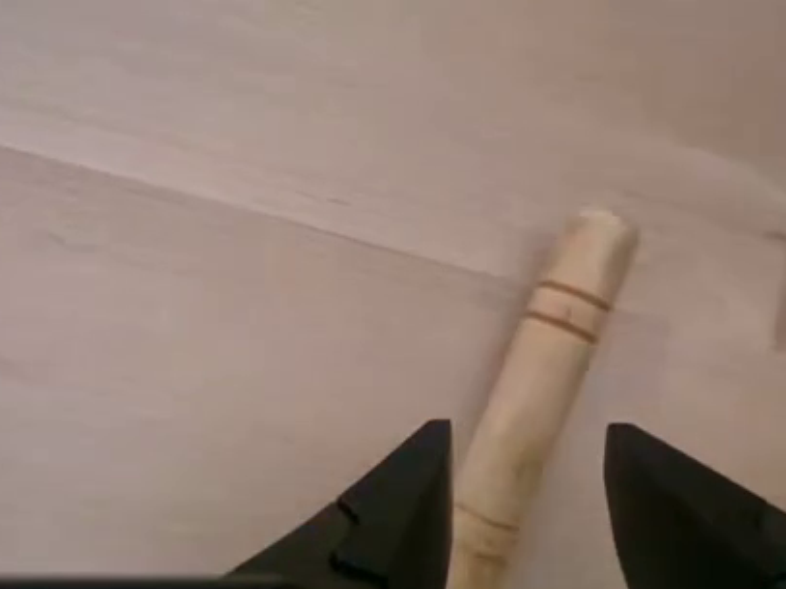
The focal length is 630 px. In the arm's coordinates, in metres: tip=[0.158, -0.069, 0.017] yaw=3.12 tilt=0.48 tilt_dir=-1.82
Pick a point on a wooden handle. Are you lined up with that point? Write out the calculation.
Wooden handle: pixel (533, 392)
Spot straight below the gripper: (517, 446)
Gap right in the picture ≈ 0.004 m
Gap up in the picture ≈ 0.011 m
Picture right, in the arm's axes = (cos(yaw), sin(yaw)) = (cos(3.12), sin(3.12)) = (-1.000, 0.022)
Picture up, in the arm's axes = (-sin(yaw), cos(yaw)) = (-0.022, -1.000)
Move = gap right * picture right + gap up * picture up = 0.004 * (-1.000, 0.022) + 0.011 * (-0.022, -1.000) = (-0.004, -0.011) m
Goal = tip + move = (0.158, -0.069) + (-0.004, -0.011) = (0.154, -0.080) m
Length of the move = sqrt((-0.004)^2 + (-0.011)^2) = 0.012 m
Lined up (within 0.02 m)? 0.012 < 0.02, so yes
